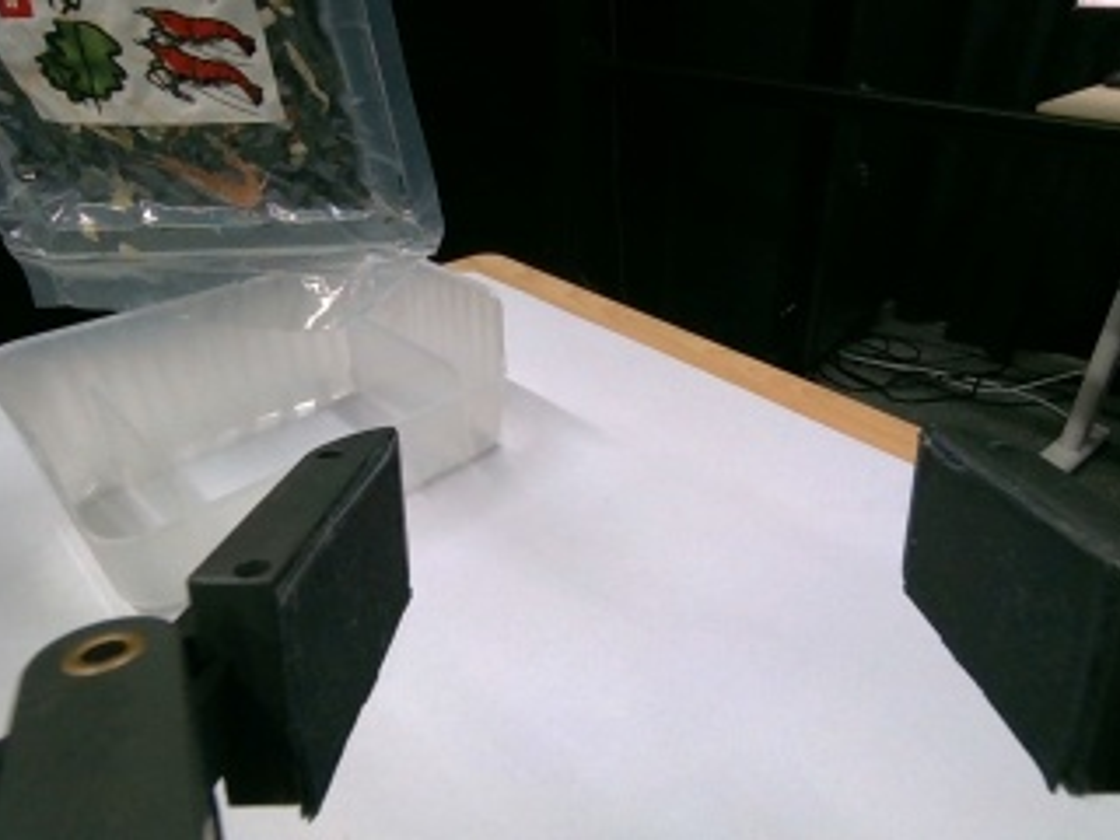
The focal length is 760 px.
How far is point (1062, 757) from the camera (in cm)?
7.1
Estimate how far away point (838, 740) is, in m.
0.290
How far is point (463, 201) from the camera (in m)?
1.517
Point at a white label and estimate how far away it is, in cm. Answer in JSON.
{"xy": [117, 61], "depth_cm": 26.7}
